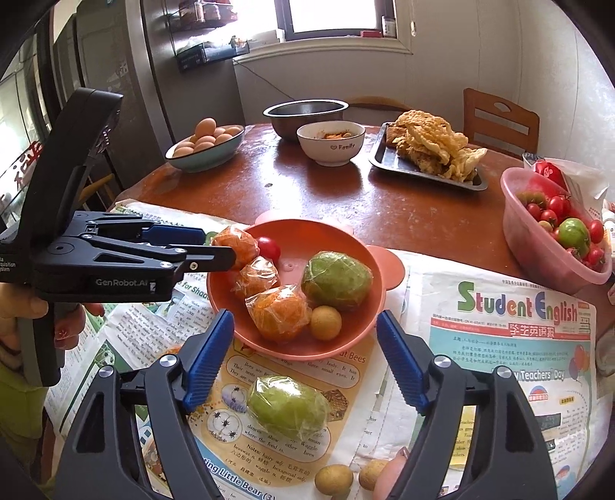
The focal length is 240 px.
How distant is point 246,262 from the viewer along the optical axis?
0.196 meters

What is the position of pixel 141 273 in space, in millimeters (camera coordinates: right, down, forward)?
(-77, 9, 91)

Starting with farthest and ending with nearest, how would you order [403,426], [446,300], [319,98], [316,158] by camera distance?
[319,98] > [316,158] > [446,300] > [403,426]

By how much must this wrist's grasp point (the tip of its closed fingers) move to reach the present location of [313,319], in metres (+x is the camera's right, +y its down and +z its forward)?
(0.005, 0.011, 0.036)

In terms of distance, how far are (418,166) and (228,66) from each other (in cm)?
112.7

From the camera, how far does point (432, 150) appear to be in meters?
0.307

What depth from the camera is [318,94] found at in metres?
1.007

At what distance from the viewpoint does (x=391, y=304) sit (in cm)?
19.0

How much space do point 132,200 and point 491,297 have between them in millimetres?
577

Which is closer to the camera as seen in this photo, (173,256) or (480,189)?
(173,256)

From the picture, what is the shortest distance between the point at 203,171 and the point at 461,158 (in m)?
0.482

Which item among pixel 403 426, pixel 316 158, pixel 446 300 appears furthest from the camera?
pixel 316 158

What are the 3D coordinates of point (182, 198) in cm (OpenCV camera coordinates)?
(-21.2, -9.5, 36.3)

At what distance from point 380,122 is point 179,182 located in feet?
3.342

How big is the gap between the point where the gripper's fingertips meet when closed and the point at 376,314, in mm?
58

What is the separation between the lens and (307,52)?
2.776 feet

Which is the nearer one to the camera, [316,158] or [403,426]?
[403,426]

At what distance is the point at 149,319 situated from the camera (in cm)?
19.9

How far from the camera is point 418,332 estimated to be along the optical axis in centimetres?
16.8

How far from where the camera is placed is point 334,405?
140mm

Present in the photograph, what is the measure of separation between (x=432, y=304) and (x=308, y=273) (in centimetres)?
11.4

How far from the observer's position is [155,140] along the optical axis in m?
0.673

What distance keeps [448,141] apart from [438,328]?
300mm

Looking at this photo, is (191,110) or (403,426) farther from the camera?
(191,110)

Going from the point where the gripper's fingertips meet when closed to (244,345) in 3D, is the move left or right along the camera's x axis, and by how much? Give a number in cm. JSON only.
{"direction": "left", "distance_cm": 5.0}

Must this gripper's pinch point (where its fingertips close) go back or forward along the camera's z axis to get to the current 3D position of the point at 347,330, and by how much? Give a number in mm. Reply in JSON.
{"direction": "forward", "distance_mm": 38}

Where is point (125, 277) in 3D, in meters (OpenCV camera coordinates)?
(-0.083, 0.011, 0.086)
